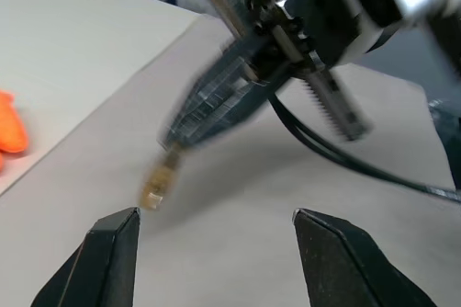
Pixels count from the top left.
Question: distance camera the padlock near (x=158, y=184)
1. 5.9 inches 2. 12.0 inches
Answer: 1.

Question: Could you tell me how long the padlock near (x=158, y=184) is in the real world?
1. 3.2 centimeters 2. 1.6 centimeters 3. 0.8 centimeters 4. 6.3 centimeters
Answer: 1.

